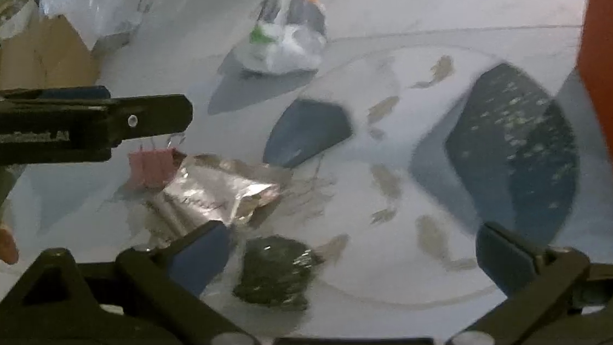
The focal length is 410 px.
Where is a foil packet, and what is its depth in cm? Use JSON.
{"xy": [221, 194], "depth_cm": 26.8}
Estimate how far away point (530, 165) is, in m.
0.274
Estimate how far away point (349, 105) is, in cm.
35.1
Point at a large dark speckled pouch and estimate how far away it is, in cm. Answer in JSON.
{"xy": [517, 151], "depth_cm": 28.5}
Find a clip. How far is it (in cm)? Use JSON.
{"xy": [150, 164], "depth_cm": 32.0}
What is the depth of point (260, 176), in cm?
29.2
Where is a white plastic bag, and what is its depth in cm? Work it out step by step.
Pixel: (287, 35)
Opposite edges: (256, 18), (322, 59)
Apparent span = sqrt((322 - 256)**2 + (59 - 18)**2) = 78 px
Physical span ~ 7.6 cm
Distance = focal length * physical span / apparent span = 410 * 7.6 / 78 = 39.9 cm
